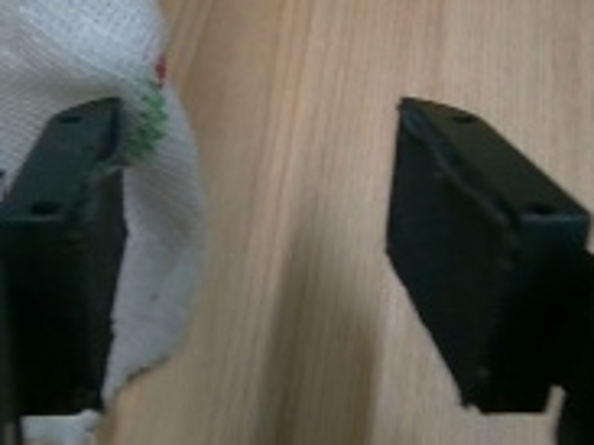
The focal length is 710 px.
What's the range from the camera to the spot at pixel (73, 280)?
Estimated at 72 mm.
What's the range from the camera to the spot at pixel (378, 76)?
Estimated at 139 mm.
What's the range from the camera to the spot at pixel (163, 144)?
Estimated at 102 mm.
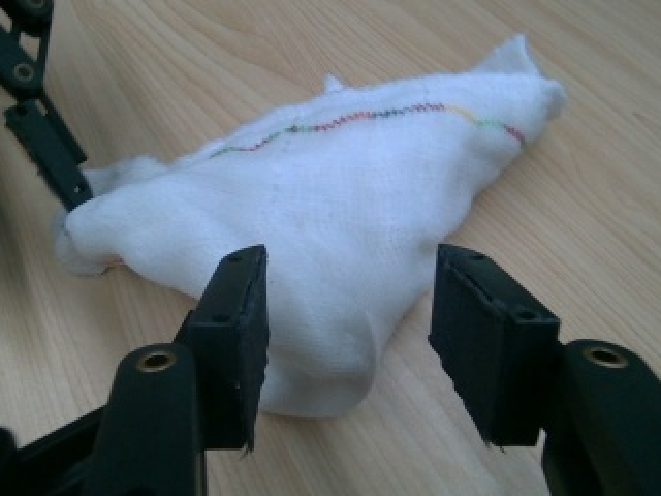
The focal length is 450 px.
What's the range from the camera to the cloth near (331, 238)?
Estimated at 132 mm.
What's the range from the camera to the spot at pixel (659, 56)?
Estimated at 297 mm.
What's the range from the camera to the spot at pixel (397, 54)?
Estimated at 262 mm.
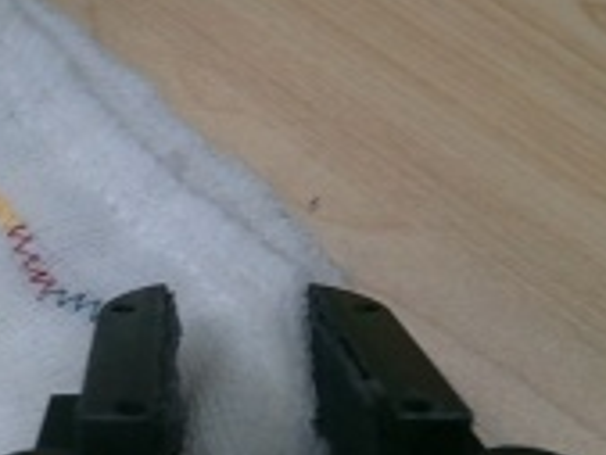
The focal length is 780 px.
What's the range from the camera to the spot at pixel (62, 188)?
Estimated at 106 mm.
What's the range from the camera to the spot at pixel (568, 198)?
Estimated at 135 mm.
What's the range from the camera to the spot at pixel (604, 428)?
Estimated at 114 mm.
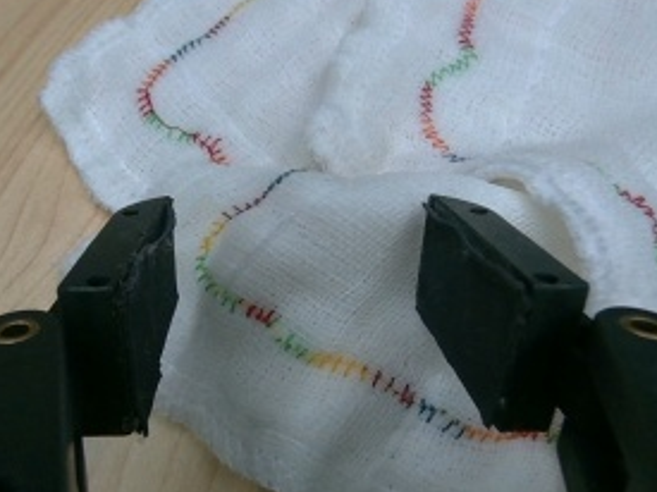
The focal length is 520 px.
What's the range from the camera to the spot at pixel (103, 103)?
Estimated at 153 mm.
What's the range from the camera to the cloth near (533, 72)?
Estimated at 160 mm.
What's the range from the camera to the spot at pixel (58, 44)?
Estimated at 162 mm.
